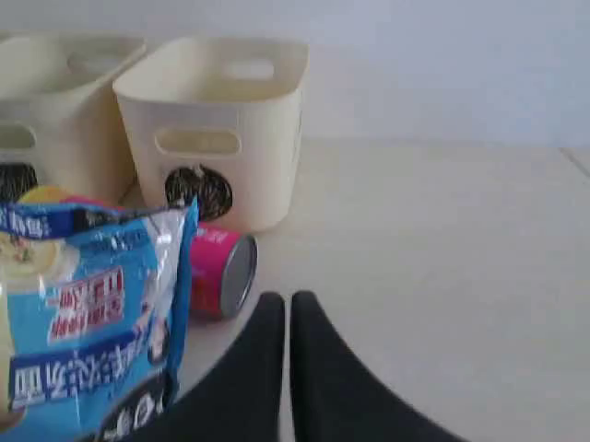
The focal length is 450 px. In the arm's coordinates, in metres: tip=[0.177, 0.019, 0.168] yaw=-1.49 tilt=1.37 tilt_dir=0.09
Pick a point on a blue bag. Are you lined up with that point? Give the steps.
Blue bag: pixel (87, 313)
Spot straight below the gripper: below the picture
Error right in the picture: about -0.108 m
Error up in the picture: about 0.088 m
Picture right, in the arm's axes = (cos(yaw), sin(yaw)) = (cos(-1.49), sin(-1.49)) = (0.081, -0.997)
Picture up, in the arm's axes = (-sin(yaw), cos(yaw)) = (0.997, 0.081)
Move = error right * picture right + error up * picture up = -0.108 * (0.081, -0.997) + 0.088 * (0.997, 0.081) = (0.079, 0.115) m
New position = tip + move = (0.177, 0.019) + (0.079, 0.115) = (0.256, 0.134) m
Length of the move = sqrt(0.079^2 + 0.115^2) = 0.140 m
Lined up (within 0.02 m)? 0.140 >= 0.02, so no
